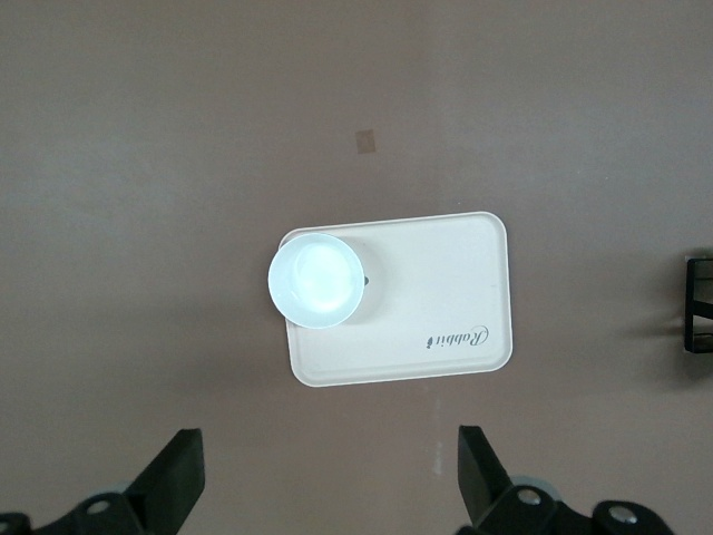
is the point at (667,383) closer than 290 mm to the camera
Write 1 for yes and 0 for no.
0
How far away does the point at (383,138) sit from the point where this was shot? Answer in a sentence.
Judging by eye, the point at (383,138) is 568 mm from the camera.
How far is the point at (130,349) from where the picture was taken? Answer in a sentence.
The point at (130,349) has a depth from the camera of 602 mm.
How much distance separates the camera from the point at (438,300)? Answer in a sentence.
Along the camera's viewing axis, the point at (438,300) is 591 mm out.
What's the range from the camera to the point at (179,249)? Answer in a sentence.
The distance between the lens and the point at (179,249) is 587 mm.
From where this photo was taken, how far away is the point at (381,264)? Answer in a sentence.
Relative to the camera, the point at (381,264) sits at a depth of 587 mm.
